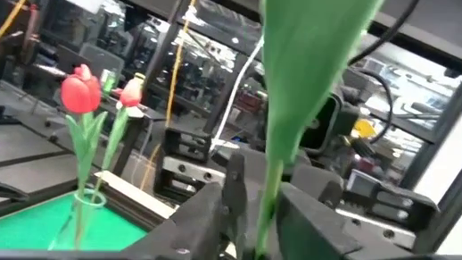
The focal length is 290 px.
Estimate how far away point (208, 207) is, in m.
0.08
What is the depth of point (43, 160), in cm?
226.8
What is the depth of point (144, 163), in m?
2.73
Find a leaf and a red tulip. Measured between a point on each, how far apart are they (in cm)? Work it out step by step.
Leaf: pixel (120, 124), depth ≈ 45.1 cm
Red tulip: pixel (80, 91), depth ≈ 32.8 cm
Gap across the image ≈ 2.8 cm
Depth gap = 45.1 − 32.8 = 12.3 cm
Distance = √(gap across the image² + depth gap²) = √(2.8² + 12.3²) = 12.6 cm
